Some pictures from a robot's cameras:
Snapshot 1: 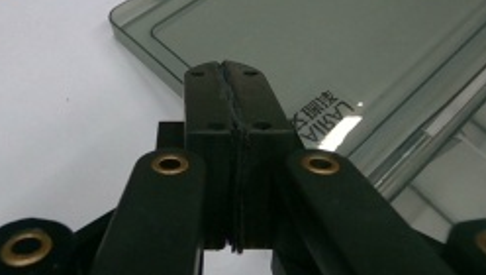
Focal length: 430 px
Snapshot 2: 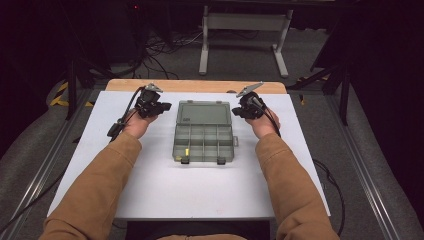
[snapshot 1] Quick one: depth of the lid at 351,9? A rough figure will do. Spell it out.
Two hundred twenty-five millimetres
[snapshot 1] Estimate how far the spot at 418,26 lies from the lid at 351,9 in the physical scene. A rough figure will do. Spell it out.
Thirty-five millimetres
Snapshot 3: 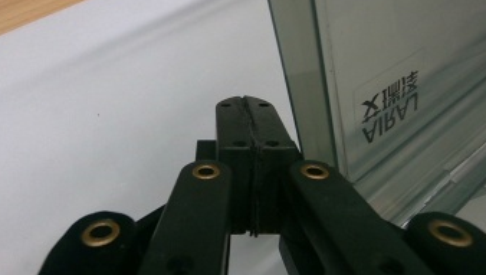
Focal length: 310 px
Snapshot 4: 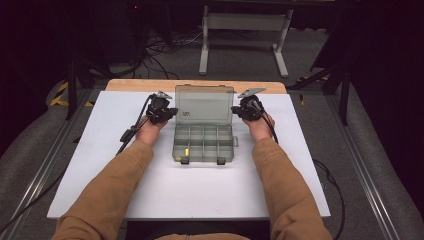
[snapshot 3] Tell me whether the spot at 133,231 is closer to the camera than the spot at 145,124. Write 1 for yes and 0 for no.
1
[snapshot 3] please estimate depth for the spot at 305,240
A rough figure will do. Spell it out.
Seventy-two millimetres
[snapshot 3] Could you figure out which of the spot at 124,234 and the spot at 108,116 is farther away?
The spot at 108,116
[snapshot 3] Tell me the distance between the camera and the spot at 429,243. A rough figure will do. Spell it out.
Sixty millimetres
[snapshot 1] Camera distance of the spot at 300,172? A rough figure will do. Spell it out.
Seventy-nine millimetres
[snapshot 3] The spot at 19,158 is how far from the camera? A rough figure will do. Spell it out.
One hundred thirty-one millimetres
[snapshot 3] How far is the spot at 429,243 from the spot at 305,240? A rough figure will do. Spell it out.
Twenty-four millimetres
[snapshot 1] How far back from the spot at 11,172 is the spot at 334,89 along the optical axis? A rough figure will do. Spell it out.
Thirty-eight millimetres
